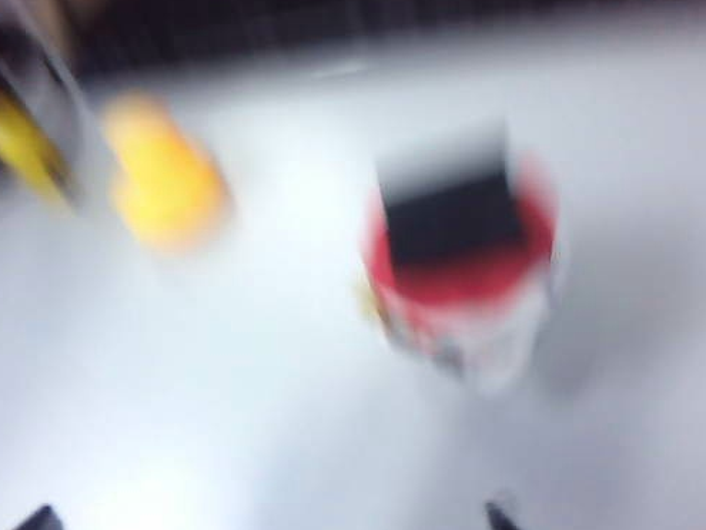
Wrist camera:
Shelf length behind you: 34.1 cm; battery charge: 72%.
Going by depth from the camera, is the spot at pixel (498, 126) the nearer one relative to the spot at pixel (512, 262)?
No
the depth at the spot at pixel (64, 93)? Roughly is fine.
About 363 mm
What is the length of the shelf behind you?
34.1 cm
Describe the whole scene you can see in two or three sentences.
The view is a blurry look down at a pale white surface with a dark area along the top edge. A red and white cup-like container with a dark block-shaped item at its top stands right of center, and a yellow-orange object sits to the upper left. Part of another yellow and black item shows at the left edge, and two dark tips poke in at the bottom.
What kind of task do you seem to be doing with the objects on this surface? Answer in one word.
Manipulation
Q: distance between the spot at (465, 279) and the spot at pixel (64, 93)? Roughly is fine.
About 303 mm
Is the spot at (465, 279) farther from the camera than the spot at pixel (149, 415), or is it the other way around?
The spot at pixel (149, 415)
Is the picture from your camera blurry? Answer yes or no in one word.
Yes
